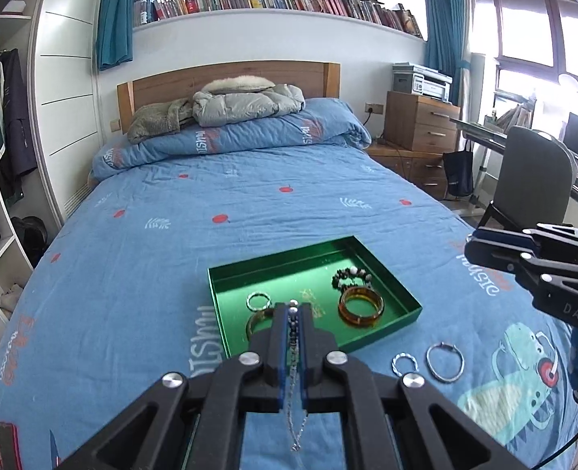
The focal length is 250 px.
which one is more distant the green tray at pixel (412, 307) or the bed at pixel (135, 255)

bed

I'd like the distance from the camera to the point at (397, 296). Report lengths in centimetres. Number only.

39.6

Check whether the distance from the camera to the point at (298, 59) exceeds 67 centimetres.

Yes.

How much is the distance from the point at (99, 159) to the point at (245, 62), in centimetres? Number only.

108.8

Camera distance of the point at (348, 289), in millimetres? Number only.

402

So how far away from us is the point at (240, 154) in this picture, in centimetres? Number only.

115.6

